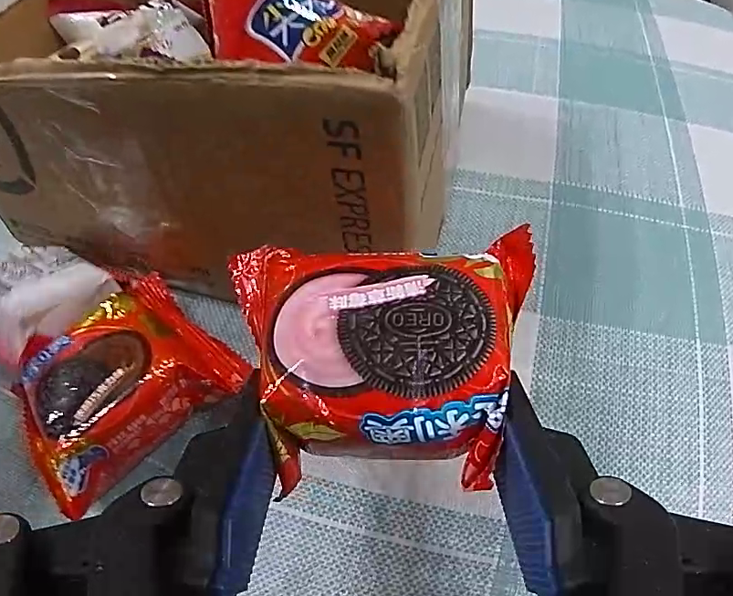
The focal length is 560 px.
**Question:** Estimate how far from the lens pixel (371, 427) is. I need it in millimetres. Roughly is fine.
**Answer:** 100 mm

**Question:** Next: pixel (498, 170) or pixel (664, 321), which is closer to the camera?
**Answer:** pixel (664, 321)

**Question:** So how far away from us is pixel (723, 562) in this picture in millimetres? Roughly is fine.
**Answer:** 64 mm

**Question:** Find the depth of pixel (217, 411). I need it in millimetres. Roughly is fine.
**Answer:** 200 mm

